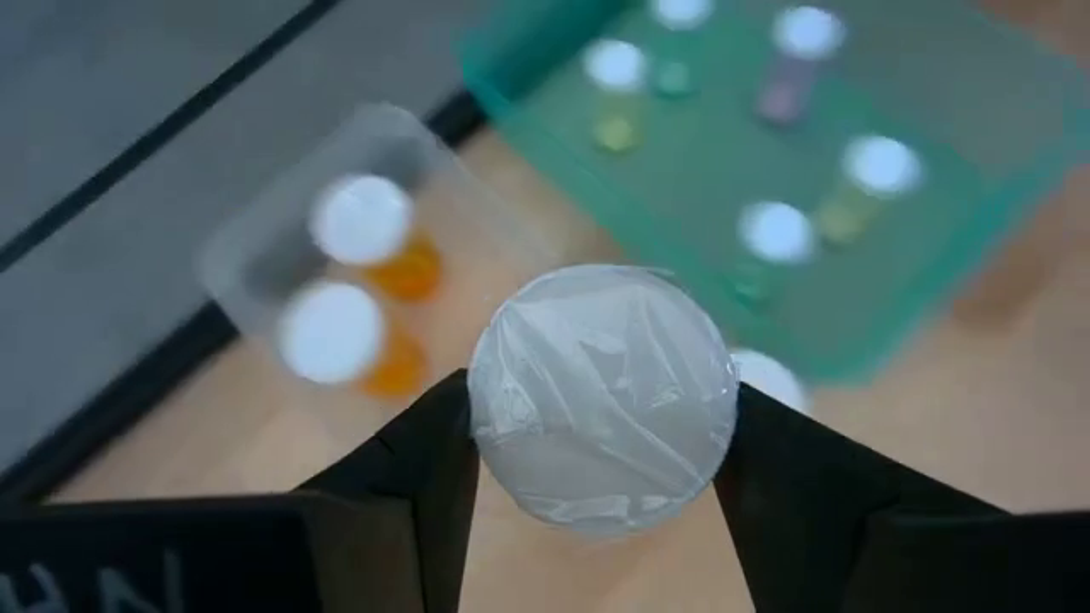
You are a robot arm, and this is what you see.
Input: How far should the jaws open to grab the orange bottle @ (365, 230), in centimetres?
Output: Close to 4.1cm.
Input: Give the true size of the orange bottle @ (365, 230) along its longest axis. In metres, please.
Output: Best guess, 0.075m.
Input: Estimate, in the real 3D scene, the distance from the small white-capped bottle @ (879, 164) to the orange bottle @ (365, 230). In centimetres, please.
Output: Roughly 23.7cm.
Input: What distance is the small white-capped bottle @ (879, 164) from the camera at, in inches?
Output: The depth is 9.8in.
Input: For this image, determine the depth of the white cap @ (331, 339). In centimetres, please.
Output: About 23.6cm.
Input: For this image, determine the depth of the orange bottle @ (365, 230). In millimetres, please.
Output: Estimated at 252mm.
